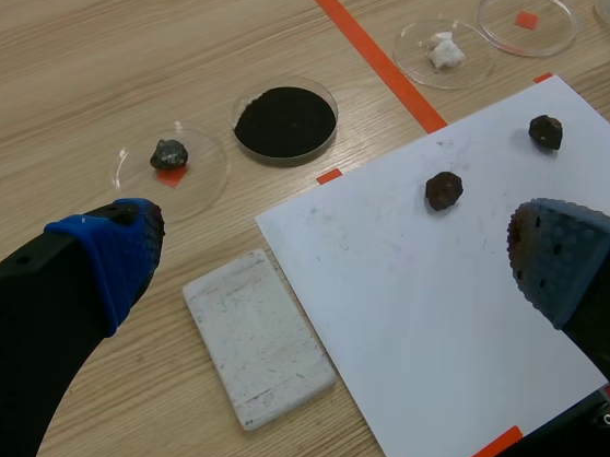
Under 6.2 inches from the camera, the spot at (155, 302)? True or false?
False
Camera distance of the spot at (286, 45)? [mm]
I'd estimate 407 millimetres.
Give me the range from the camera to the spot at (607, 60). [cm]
38.7 centimetres or so.
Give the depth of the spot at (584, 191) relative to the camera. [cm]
Depth: 32.5 centimetres.
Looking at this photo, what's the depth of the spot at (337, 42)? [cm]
Looks like 40.6 centimetres.
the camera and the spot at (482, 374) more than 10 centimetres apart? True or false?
True
